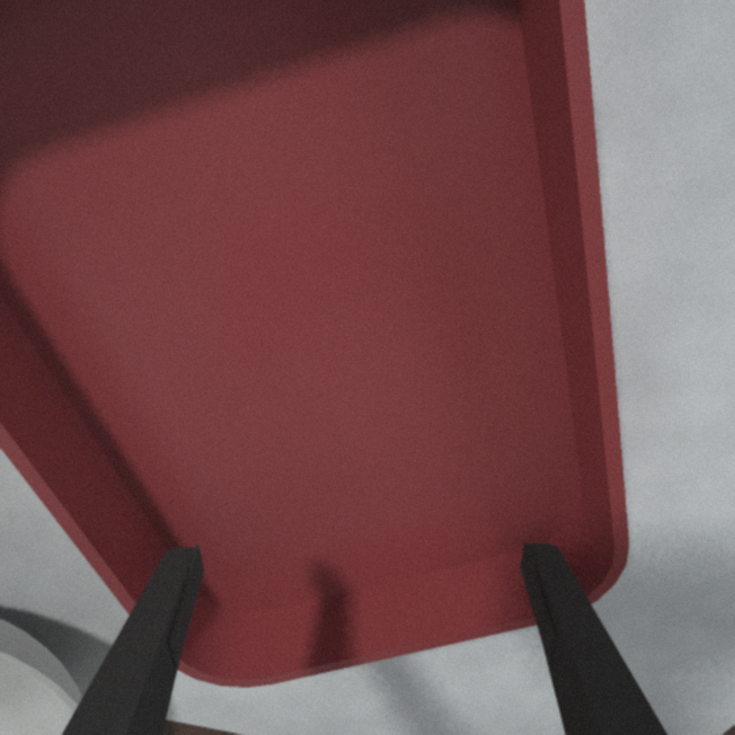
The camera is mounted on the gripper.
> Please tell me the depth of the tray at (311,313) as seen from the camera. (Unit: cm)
14.8
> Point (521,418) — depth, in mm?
168
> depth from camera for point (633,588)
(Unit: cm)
21.3
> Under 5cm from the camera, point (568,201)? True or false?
false
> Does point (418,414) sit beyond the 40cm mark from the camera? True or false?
false
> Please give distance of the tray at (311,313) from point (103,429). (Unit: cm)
6.8
